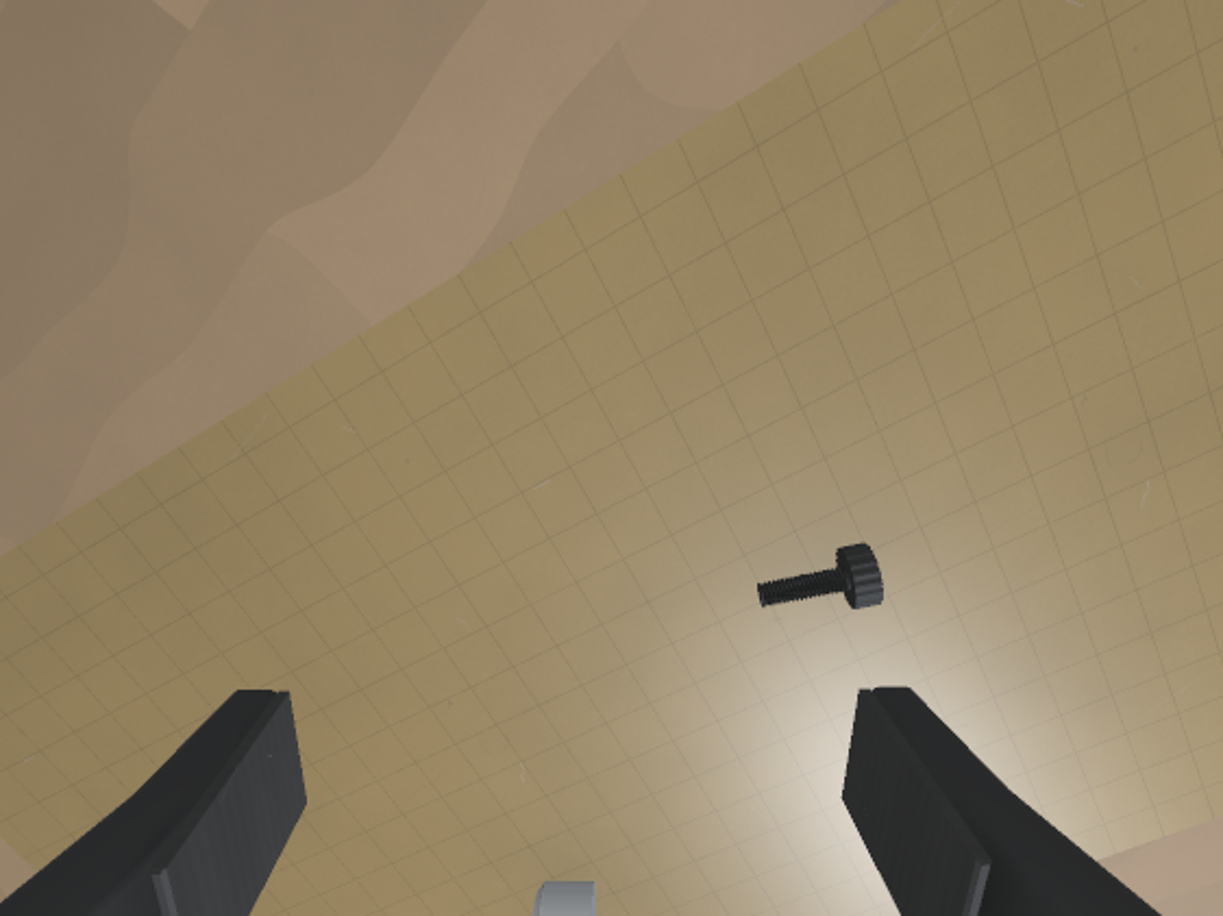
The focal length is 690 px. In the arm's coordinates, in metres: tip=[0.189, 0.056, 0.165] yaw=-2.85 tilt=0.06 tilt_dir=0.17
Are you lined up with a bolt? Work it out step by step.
Bolt: at (849, 579)
Spot straight below the gripper: (594, 546)
Gap right in the picture: about 0.057 m
Gap up in the picture: about -0.004 m
Picture right, in the arm's axes = (cos(yaw), sin(yaw)) = (cos(-2.85), sin(-2.85)) = (-0.958, -0.287)
Picture up, in the arm's axes = (-sin(yaw), cos(yaw)) = (0.287, -0.958)
Move = gap right * picture right + gap up * picture up = 0.057 * (-0.958, -0.287) + (-0.004) * (0.287, -0.958) = (-0.056, -0.013) m
Target = tip + move = (0.189, 0.056) + (-0.056, -0.013) = (0.133, 0.043) m
Distance to move = sqrt((-0.056)^2 + (-0.013)^2) = 0.057 m
Lined up (within 0.02 m)? 0.057 >= 0.02, so no
